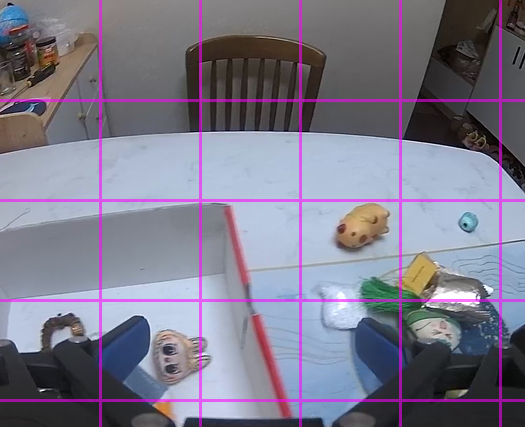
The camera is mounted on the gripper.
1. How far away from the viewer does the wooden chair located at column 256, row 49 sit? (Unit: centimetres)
Approximately 102.0 cm.
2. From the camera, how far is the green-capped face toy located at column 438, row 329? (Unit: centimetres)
Approximately 32.1 cm.
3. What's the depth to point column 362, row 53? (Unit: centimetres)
Approximately 119.8 cm.
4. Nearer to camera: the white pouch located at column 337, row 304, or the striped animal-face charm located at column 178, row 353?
The striped animal-face charm.
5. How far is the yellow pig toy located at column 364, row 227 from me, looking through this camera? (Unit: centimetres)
Approximately 42.7 cm.
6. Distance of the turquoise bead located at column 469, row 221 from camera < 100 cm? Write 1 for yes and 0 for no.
1
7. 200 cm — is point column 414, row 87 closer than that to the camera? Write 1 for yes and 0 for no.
1
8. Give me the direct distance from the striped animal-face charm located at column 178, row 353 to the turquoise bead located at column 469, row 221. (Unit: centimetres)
Approximately 46.7 cm.
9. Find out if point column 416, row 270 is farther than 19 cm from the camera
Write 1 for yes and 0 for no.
1
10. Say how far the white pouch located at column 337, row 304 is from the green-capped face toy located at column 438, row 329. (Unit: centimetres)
Approximately 11.5 cm.
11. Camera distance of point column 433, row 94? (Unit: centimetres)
Approximately 277.6 cm.
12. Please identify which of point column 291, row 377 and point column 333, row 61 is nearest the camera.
Point column 291, row 377.
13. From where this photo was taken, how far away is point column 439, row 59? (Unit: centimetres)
Approximately 260.6 cm.
